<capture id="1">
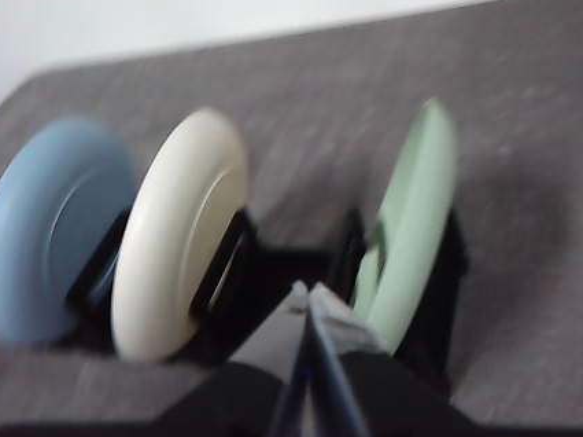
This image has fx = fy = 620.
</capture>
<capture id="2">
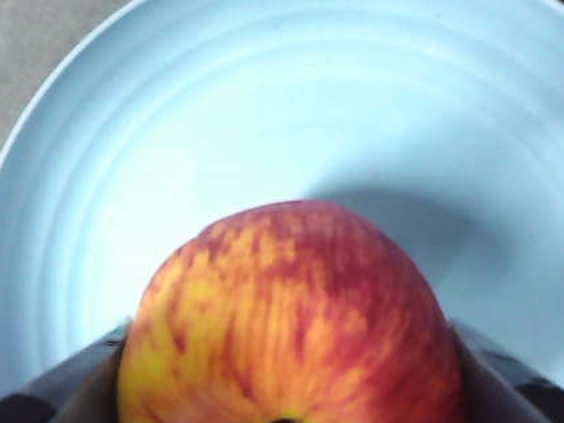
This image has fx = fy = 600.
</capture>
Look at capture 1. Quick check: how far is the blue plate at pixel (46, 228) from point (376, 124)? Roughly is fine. Roughly 35 cm.
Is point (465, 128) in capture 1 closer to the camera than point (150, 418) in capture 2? Nope.
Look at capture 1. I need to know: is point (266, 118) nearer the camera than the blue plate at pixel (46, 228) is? Nope.
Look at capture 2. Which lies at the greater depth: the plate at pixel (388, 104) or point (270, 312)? The plate at pixel (388, 104).
